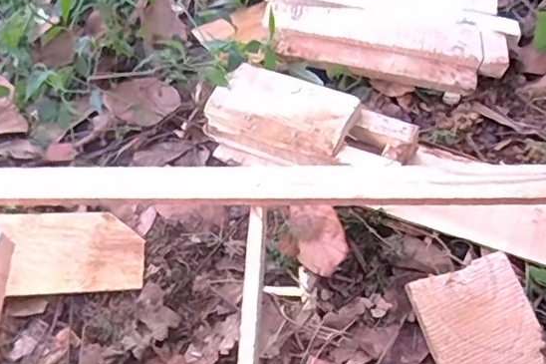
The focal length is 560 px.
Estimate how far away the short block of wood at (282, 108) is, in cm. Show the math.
Edges: (208, 97), (344, 139)
Physical size ≈ 18.6 cm
Size in pixels = sqrt((344 - 208)^2 + (139 - 97)^2) = 142 px
Distance from the camera = focal length * physical size / size in pixels = 560 * 18.6 / 142 = 73.4 cm
